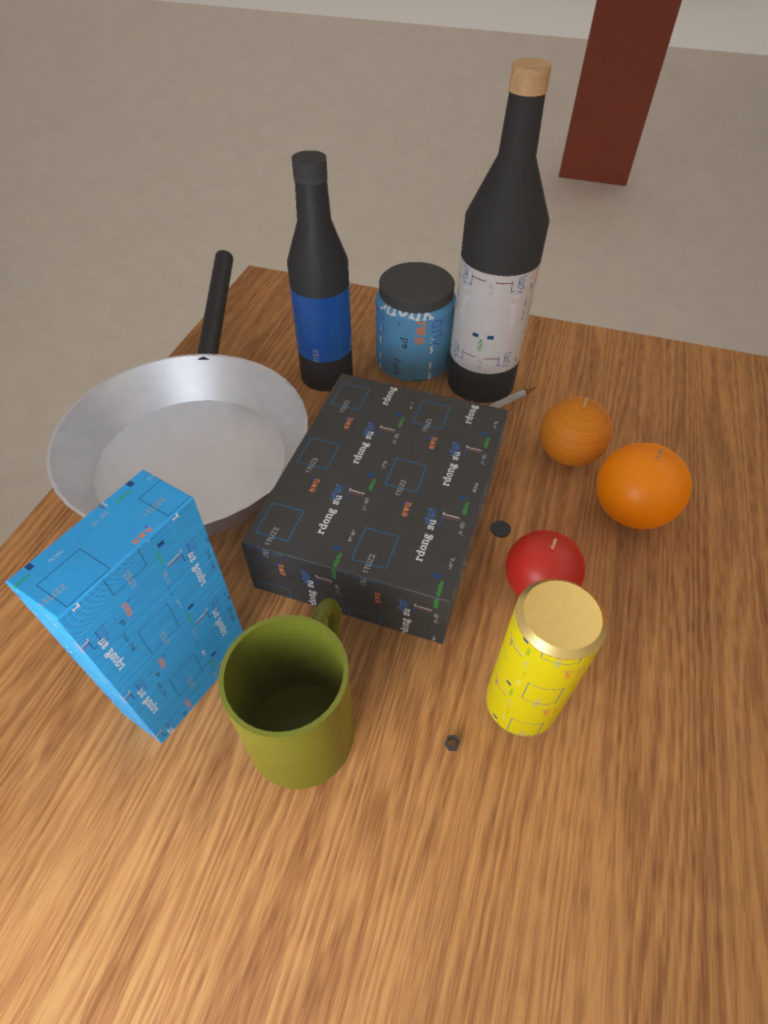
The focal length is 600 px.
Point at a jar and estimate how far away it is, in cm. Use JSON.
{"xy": [414, 321], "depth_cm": 62.1}
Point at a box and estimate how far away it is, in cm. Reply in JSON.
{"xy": [379, 506], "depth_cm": 48.6}
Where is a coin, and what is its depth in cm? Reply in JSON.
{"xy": [500, 529], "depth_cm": 55.3}
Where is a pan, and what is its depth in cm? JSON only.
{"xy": [183, 427], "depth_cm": 63.3}
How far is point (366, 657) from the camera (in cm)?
47.5
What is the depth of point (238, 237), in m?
2.159
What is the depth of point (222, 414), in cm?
64.6
